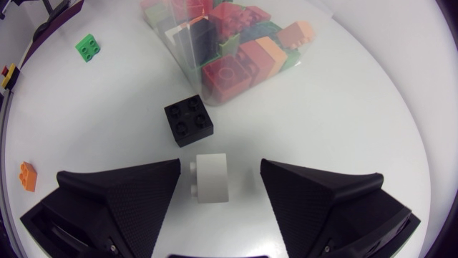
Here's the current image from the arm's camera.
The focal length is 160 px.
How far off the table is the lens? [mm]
133
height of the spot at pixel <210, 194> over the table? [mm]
31
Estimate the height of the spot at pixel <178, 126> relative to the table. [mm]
18
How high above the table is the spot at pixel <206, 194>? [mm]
31
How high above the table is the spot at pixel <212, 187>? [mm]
31
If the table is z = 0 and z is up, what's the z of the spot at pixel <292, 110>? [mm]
0
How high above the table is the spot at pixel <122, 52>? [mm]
0
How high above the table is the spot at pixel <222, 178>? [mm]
31
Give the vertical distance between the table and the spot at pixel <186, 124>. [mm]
22
